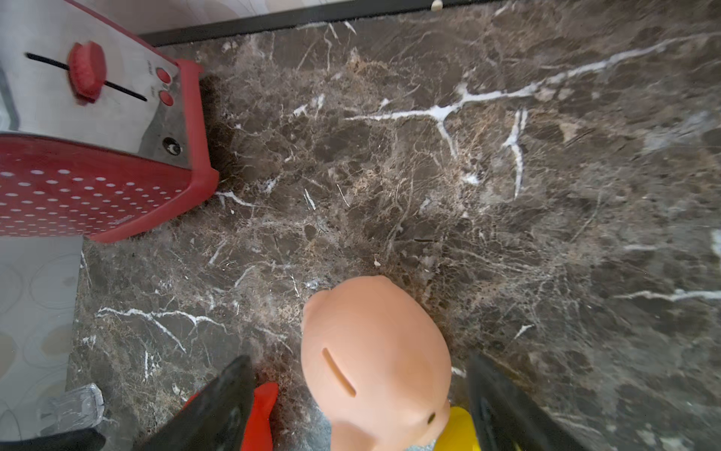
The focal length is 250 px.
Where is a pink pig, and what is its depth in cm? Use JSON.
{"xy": [375, 363], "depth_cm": 15.4}
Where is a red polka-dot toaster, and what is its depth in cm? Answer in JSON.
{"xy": [97, 156], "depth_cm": 22.5}
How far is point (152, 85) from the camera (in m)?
0.280
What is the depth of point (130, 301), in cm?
40.7
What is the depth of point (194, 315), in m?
0.353
